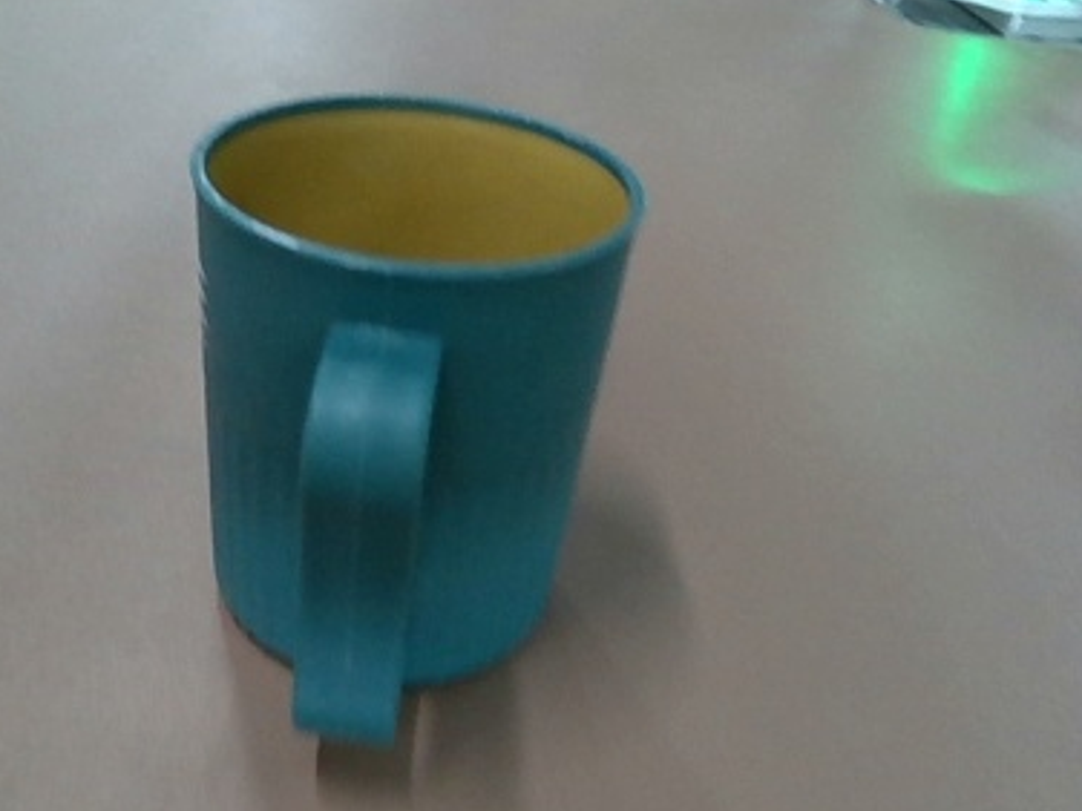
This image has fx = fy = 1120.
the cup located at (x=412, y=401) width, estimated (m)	0.070
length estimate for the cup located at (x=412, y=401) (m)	0.119
